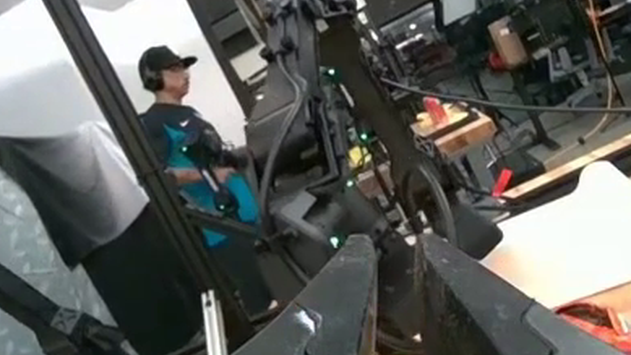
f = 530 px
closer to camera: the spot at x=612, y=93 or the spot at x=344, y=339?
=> the spot at x=344, y=339
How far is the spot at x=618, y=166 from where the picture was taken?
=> roughly 0.71 m
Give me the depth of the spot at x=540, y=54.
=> roughly 3.81 m
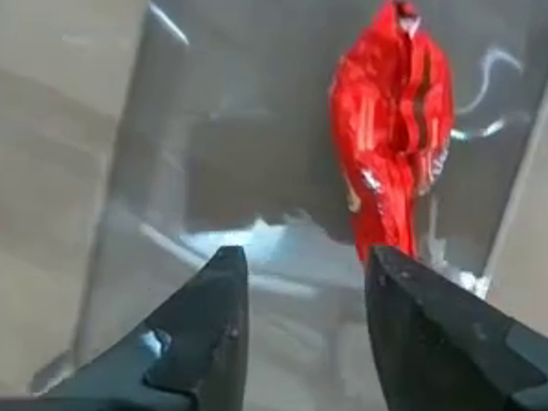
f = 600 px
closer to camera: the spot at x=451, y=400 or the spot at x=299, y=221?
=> the spot at x=451, y=400
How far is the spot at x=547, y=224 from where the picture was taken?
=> roughly 0.18 m
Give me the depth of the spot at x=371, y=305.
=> roughly 0.11 m
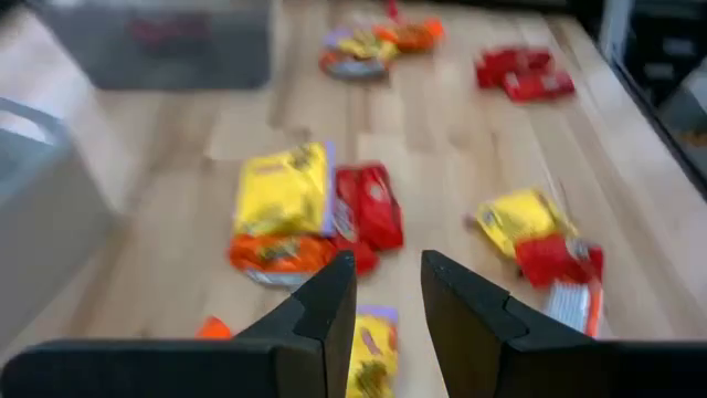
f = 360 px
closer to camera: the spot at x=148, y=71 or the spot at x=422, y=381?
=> the spot at x=422, y=381
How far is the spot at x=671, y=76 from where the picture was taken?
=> roughly 0.58 m
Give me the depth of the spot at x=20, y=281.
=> roughly 0.20 m
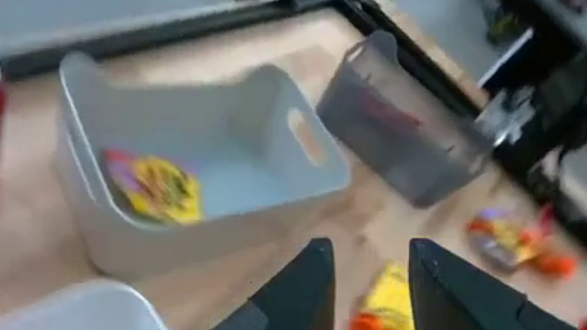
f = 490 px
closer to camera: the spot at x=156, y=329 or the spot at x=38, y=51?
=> the spot at x=156, y=329
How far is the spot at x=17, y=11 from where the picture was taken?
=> roughly 1.64 m
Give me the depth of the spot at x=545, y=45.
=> roughly 0.94 m
